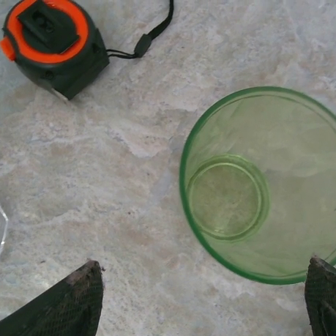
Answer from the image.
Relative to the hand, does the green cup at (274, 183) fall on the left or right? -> Right
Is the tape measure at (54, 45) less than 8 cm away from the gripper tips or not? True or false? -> False
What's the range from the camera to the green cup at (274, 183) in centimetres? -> 21.5 cm
